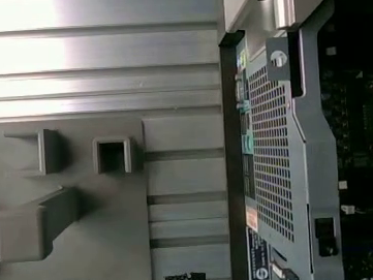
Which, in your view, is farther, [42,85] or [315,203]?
[42,85]

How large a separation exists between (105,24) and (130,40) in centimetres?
2.7

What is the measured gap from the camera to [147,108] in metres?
0.378

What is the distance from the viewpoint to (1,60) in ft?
1.206

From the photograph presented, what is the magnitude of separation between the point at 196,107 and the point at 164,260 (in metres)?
0.143

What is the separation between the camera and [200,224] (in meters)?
0.380

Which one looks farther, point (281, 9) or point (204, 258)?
point (204, 258)

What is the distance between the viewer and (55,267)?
0.363 metres

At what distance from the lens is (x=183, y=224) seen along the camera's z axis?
1.241 ft

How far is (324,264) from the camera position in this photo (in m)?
0.214

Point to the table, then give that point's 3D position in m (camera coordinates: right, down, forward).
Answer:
(41, 16), at (-0.134, -0.114, 0.372)

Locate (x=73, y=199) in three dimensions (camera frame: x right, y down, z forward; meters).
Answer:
(-0.099, 0.052, 0.356)

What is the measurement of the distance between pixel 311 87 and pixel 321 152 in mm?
39

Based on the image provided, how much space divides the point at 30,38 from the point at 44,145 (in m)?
0.112

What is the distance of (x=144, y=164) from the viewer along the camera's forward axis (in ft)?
1.220

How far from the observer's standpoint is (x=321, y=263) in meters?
0.214

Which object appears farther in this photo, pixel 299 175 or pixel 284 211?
pixel 284 211

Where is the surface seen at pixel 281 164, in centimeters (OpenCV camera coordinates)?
(5.8, 1.5, 25.6)
